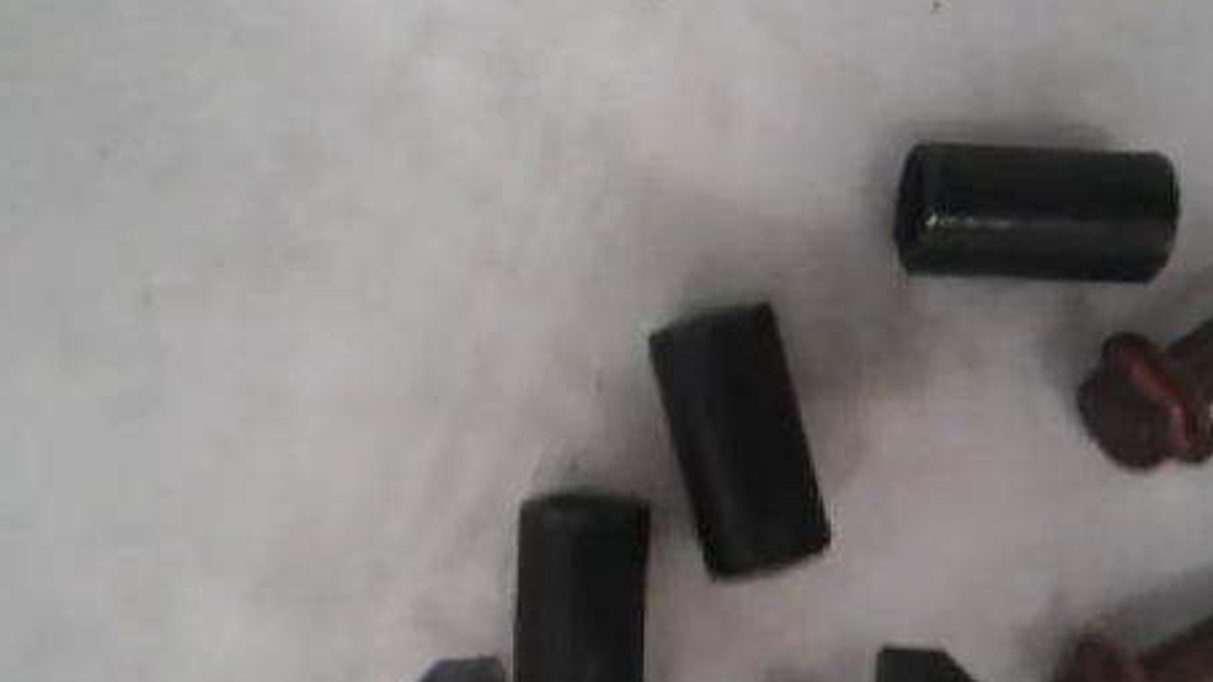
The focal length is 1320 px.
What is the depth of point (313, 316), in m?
0.18
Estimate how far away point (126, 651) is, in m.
0.18
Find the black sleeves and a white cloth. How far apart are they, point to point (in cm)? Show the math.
Black sleeves: pixel (741, 442), depth ≈ 17.3 cm
White cloth: pixel (223, 199), depth ≈ 17.9 cm
Difference in the image plane ≈ 7.7 cm
Depth difference = 17.9 - 17.3 = 0.6 cm
Distance = sqrt(difference in the image plane^2 + depth difference^2) = sqrt(7.7^2 + 0.6^2) = 7.7 cm
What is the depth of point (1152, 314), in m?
0.19
